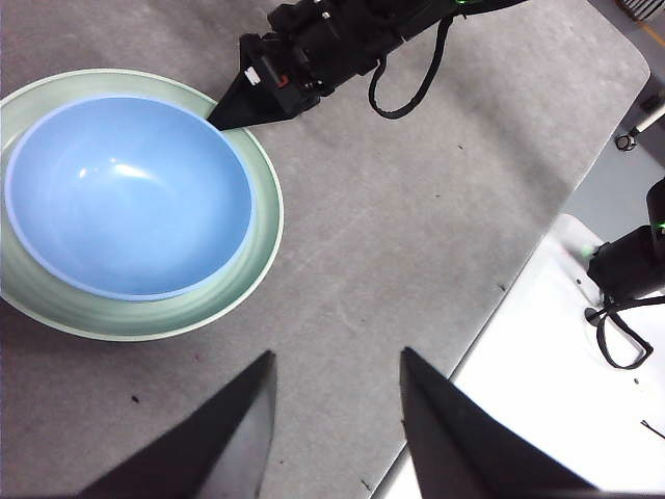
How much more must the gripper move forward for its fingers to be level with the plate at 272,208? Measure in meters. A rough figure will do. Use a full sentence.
In the gripper's forward direction, the gap from the tips to the plate at 272,208 measures 0.23m.
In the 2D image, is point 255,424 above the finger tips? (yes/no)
No.
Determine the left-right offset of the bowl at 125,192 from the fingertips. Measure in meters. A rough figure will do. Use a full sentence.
With respect to the gripper tips, the lateral displacement of the bowl at 125,192 is 0.15m to the left.
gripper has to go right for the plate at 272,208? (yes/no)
no
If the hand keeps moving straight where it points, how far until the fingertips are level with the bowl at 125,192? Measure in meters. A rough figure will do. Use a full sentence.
The forward distance from the fingertips along the gripper's axis to the bowl at 125,192 is 0.22m.
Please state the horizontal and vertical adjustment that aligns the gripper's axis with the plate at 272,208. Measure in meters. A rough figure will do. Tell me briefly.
Go 0.05m to the left and 0.02m down.
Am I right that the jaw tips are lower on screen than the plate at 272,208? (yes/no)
Yes.
